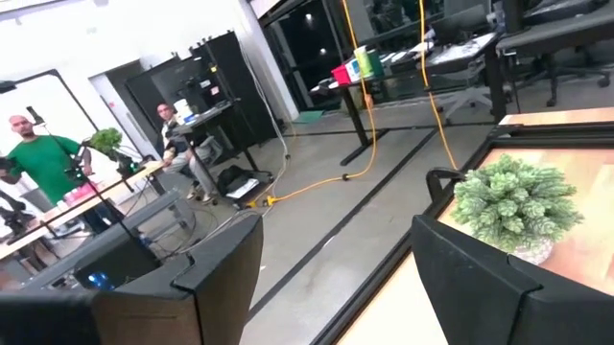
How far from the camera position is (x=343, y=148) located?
13.119 feet

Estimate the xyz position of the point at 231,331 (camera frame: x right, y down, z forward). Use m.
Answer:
(-0.016, 0.033, 0.064)

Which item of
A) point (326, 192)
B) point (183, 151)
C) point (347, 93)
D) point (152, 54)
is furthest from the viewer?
point (152, 54)

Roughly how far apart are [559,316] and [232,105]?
3.934 metres

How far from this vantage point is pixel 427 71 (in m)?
2.184

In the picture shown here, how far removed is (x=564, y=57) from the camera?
299.8 cm

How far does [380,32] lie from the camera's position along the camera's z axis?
4.073 m

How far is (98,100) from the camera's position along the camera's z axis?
4.081 m

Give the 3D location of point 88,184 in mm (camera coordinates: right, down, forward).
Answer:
(-1917, 82, 2664)

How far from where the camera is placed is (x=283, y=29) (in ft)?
16.800

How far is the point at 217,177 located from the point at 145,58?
2.194 meters

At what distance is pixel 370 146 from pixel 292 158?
46.89 inches

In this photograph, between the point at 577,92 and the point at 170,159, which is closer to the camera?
the point at 577,92

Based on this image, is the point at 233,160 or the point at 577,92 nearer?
the point at 577,92

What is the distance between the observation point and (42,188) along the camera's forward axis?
2.797m

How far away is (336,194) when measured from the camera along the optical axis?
2963mm

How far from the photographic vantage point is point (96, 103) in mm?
4059

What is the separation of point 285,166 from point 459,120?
2.185 metres

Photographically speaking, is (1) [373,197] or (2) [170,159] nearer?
(1) [373,197]

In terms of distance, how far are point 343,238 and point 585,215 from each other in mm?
1874

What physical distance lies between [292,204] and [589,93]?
273.6 centimetres

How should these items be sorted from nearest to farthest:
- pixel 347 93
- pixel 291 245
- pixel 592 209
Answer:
pixel 592 209 < pixel 291 245 < pixel 347 93

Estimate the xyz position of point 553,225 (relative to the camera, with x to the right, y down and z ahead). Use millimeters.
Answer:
(294, 61, 370)
